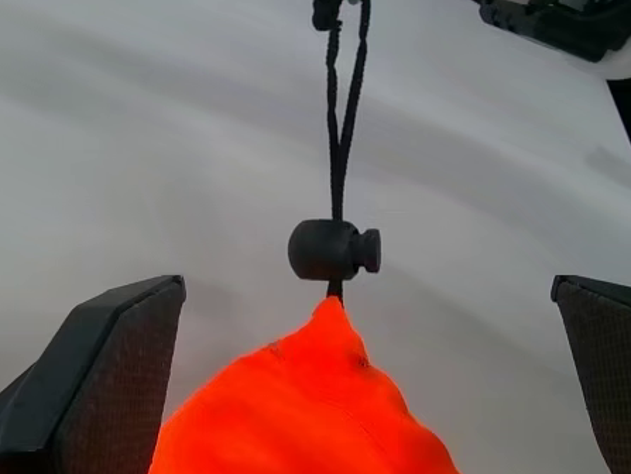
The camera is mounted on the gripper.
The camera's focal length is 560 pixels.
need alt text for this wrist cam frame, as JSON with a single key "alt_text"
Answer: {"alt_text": "A drawstring item hanging by its cord between two gripper fingers, with a pale surface behind."}
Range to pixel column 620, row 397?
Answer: 7.9 cm
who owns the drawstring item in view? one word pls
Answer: Unknown
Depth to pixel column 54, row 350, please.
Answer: 6.7 cm
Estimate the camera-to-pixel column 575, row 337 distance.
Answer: 9.5 cm
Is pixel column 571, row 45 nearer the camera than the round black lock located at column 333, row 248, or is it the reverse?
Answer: the round black lock located at column 333, row 248
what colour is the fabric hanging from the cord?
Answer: It's bright orange-red.
